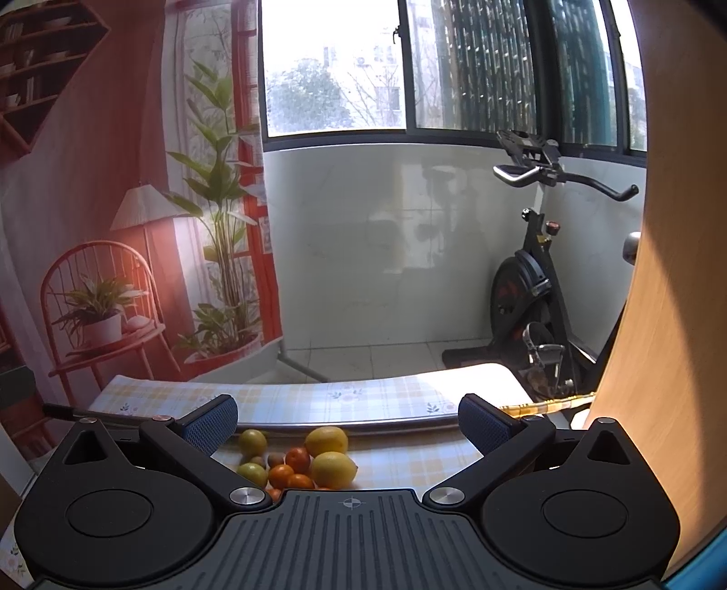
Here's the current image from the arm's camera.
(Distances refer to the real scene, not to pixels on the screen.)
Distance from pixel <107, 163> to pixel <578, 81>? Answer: 199.0 centimeters
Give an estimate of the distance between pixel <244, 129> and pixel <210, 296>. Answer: 63.4 centimeters
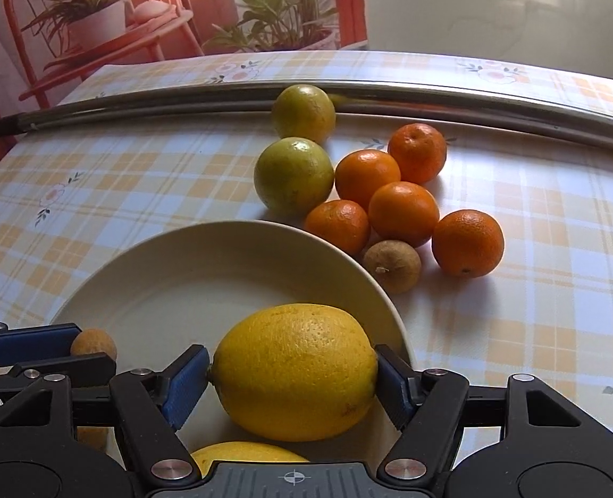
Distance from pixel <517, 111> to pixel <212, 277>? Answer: 24.7 centimeters
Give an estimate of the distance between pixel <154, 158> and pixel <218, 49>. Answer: 75.0 centimeters
